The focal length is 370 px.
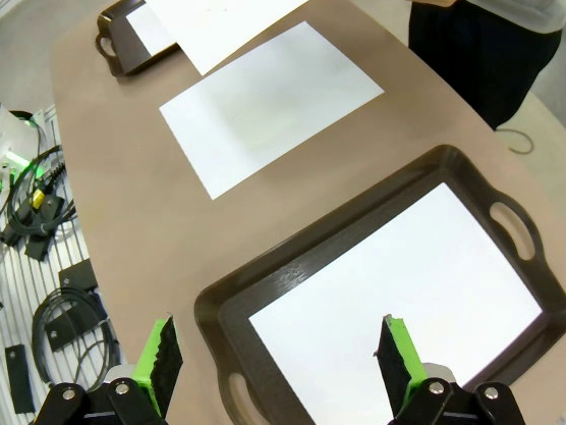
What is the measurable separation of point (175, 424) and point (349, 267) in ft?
0.962

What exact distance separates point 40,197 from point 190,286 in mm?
503

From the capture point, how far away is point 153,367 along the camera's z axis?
10.6 cm

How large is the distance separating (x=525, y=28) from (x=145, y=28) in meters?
0.748

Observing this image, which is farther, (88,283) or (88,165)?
(88,283)

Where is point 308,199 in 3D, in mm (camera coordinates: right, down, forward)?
(33, -17, 471)

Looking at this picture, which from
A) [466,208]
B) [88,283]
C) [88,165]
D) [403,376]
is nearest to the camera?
[403,376]

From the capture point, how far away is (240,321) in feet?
1.386

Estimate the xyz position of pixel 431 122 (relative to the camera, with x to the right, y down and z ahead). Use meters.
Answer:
(0.210, -0.127, 0.482)

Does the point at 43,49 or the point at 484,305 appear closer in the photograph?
the point at 484,305

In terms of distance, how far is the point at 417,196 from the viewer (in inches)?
17.32

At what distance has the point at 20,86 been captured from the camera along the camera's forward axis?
6.960 feet

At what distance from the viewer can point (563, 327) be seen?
33.0 cm

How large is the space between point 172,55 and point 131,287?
42.5cm

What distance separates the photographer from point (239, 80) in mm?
568

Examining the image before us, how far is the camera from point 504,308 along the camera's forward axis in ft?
1.221

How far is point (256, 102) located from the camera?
1.784 ft

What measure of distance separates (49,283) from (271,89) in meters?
0.592

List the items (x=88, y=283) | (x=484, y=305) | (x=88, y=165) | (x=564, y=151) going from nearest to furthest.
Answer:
(x=484, y=305), (x=88, y=165), (x=88, y=283), (x=564, y=151)

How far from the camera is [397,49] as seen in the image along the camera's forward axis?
1.772ft

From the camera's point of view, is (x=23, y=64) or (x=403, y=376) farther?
(x=23, y=64)

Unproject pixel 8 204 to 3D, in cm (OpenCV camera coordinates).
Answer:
(-64.7, -2.0, 69.9)

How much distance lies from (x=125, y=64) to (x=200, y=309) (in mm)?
501
